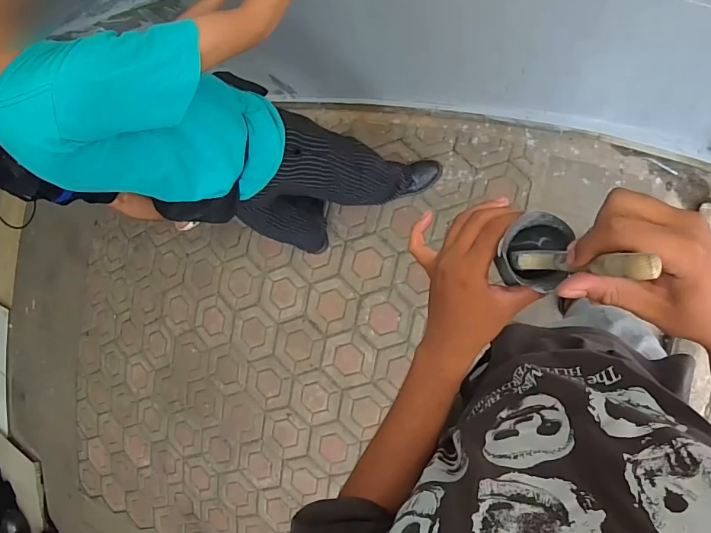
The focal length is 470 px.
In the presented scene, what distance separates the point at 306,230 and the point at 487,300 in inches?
46.06

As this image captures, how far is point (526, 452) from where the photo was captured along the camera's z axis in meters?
0.32

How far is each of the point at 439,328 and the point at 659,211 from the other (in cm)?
22.8

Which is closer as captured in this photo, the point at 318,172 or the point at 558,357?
the point at 558,357

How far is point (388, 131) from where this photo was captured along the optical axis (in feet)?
5.23

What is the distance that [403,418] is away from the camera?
429mm

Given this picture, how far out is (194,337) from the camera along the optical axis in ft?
5.74

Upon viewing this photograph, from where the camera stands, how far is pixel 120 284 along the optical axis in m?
1.86

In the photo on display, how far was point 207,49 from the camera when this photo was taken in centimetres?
55.1

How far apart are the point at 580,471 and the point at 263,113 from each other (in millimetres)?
755

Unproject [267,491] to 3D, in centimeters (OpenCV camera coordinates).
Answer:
(-38.4, 82.8, 163.4)

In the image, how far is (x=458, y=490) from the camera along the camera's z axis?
0.944 ft

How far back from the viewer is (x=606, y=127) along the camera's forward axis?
1.32m

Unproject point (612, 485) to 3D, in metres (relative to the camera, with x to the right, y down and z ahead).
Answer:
(0.156, 0.141, 0.240)

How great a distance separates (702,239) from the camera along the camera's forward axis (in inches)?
8.20

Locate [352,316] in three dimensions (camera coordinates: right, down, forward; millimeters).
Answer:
(-11, 170, 1604)

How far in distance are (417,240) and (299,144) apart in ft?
1.80

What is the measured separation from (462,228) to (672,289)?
0.670ft

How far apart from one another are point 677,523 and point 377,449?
0.30 m
